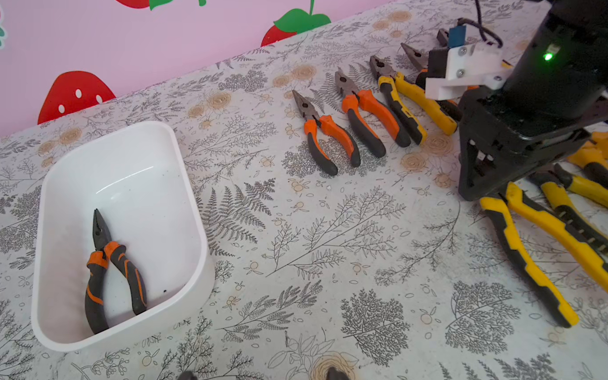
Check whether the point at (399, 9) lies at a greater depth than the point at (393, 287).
Yes
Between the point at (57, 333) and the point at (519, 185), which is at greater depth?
The point at (519, 185)
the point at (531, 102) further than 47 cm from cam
No
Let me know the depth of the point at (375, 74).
~45.0 cm
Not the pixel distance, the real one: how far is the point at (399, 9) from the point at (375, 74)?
~19.3 cm
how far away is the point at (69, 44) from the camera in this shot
~45.1 cm
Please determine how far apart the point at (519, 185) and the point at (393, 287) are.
~16.9 cm
